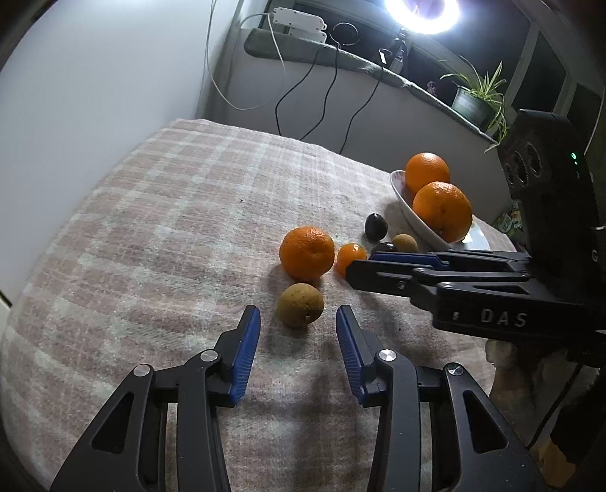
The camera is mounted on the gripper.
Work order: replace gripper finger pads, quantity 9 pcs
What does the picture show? A black gripper reaches toward small round fruits on a checked tablecloth, with another robotic gripper coming in from the right.
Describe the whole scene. A table with a pale checked cloth holds several round fruits, some of them orange, and a white dish with more orange fruit. Black robotic grippers reach in from the bottom and the right. Behind the table are a windowsill with a potted plant, some cables and a bright ring-shaped light.
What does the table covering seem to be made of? It seems to be made of woven fabric.
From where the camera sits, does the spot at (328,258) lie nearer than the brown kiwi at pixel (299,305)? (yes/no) No
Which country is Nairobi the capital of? Nairobi is the capital of Kenya.
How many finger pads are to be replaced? The work order lists 9 pcs.
